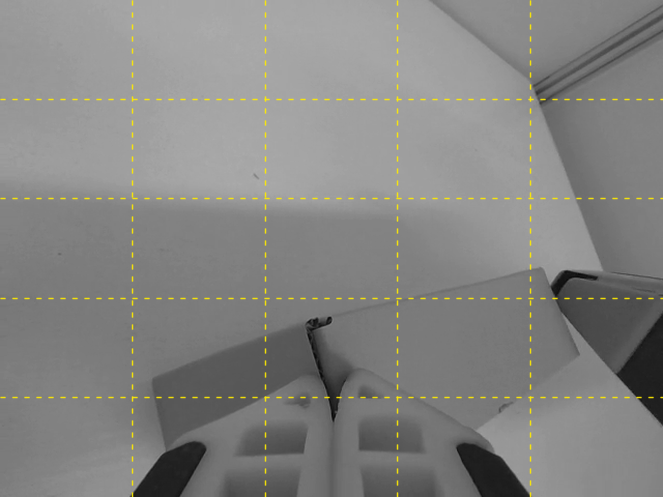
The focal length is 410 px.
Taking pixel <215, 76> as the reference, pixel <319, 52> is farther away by 3.2 inches.
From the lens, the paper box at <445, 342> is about 5.4 inches away.
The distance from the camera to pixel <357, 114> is 12.6 inches.
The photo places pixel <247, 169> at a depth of 8.9 inches.
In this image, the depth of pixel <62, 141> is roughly 6.5 inches.
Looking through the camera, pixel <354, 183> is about 11.3 inches away.
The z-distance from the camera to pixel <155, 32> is 8.5 inches.
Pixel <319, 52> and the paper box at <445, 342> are 10.2 inches apart.
